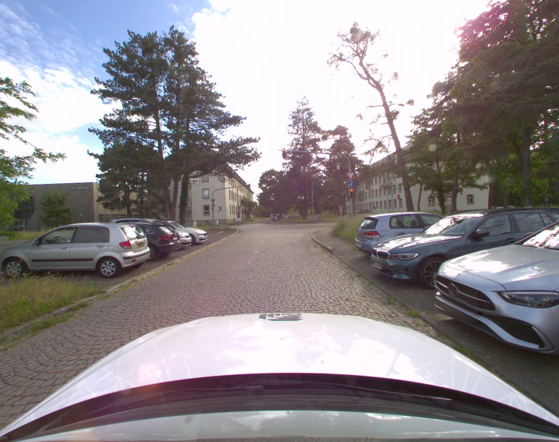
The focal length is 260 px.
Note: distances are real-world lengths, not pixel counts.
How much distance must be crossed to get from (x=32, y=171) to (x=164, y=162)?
12368 millimetres

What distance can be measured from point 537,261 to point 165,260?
10.2 metres

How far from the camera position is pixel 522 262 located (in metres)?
3.11

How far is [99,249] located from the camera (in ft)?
23.5

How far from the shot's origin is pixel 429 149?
31704 millimetres

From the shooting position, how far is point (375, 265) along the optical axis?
6.16 meters

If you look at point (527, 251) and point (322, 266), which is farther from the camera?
point (322, 266)

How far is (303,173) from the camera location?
4888 cm

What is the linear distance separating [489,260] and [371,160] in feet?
82.7

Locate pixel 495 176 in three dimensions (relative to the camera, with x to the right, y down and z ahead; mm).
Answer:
(17625, -3569, 21599)

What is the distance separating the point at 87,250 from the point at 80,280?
80 cm

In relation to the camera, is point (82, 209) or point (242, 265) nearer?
point (242, 265)

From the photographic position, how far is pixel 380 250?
5.92 meters

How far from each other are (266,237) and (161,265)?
9501 mm

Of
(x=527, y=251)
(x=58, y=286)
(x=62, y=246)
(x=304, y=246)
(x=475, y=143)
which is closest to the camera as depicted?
(x=527, y=251)

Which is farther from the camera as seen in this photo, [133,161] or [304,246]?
[133,161]

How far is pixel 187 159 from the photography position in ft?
80.9

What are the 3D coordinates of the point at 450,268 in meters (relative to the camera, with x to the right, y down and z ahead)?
(2.35, 0.64, 3.68)

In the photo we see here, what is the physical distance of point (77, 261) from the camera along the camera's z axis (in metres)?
7.16

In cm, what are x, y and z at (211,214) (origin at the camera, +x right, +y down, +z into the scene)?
(-1457, -141, 5605)

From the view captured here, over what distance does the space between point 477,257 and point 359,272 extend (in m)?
3.42

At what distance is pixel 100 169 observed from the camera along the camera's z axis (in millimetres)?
47846

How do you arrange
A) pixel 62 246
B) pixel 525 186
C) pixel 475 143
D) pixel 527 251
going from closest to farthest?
1. pixel 527 251
2. pixel 62 246
3. pixel 475 143
4. pixel 525 186
